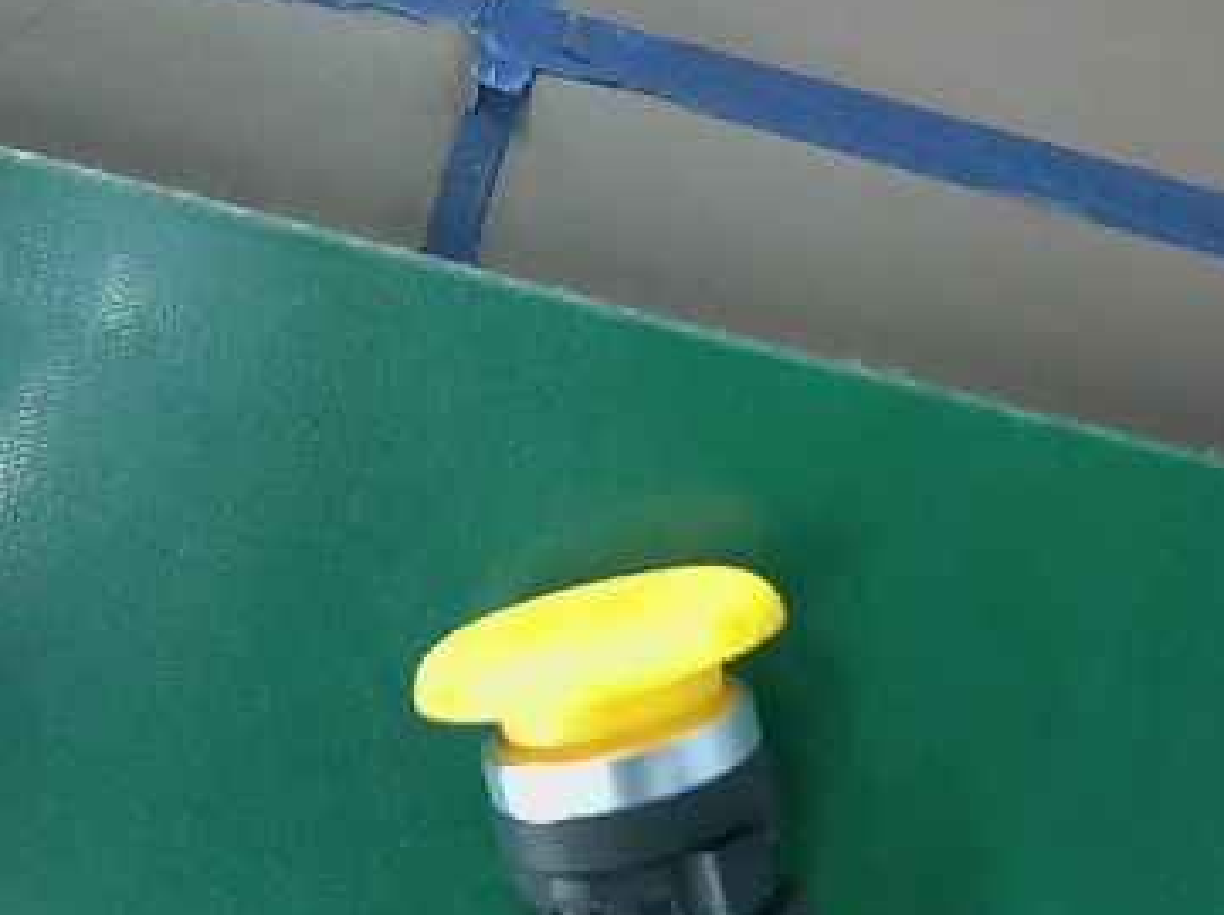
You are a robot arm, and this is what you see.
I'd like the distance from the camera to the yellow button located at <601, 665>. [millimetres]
Roughly 164 millimetres from the viewpoint.

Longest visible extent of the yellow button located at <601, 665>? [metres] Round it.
close to 0.04 metres

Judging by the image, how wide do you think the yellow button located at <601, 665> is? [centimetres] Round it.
2 centimetres, roughly.

